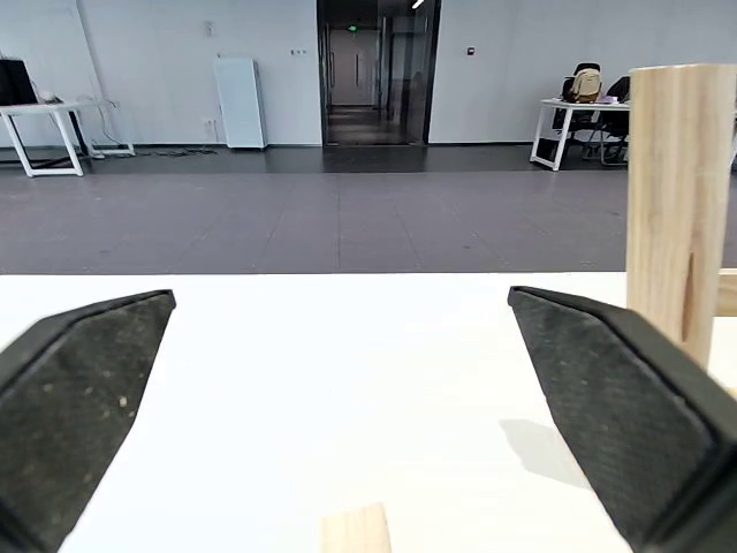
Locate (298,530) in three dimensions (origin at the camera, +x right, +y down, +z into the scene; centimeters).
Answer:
(-3.5, 13.4, 19.3)

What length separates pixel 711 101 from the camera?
0.145 metres

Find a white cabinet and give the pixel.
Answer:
(240, 103)

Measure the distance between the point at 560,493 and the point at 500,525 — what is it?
0.046 meters

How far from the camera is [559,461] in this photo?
22.9 cm

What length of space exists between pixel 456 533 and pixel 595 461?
0.161 metres

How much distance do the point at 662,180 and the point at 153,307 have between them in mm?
218

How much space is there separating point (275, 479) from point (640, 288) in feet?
0.792

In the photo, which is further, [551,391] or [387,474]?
[387,474]

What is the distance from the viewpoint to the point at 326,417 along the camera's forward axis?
261 mm

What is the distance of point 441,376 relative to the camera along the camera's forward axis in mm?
296

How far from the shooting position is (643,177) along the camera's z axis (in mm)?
173

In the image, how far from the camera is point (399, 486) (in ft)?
0.702

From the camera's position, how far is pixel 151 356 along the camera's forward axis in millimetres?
87

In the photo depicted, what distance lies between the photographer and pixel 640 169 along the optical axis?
0.174 m

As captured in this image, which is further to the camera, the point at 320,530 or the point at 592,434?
the point at 320,530

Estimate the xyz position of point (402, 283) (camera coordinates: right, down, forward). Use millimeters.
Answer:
(50, -5, 436)

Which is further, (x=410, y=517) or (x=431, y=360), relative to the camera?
(x=431, y=360)
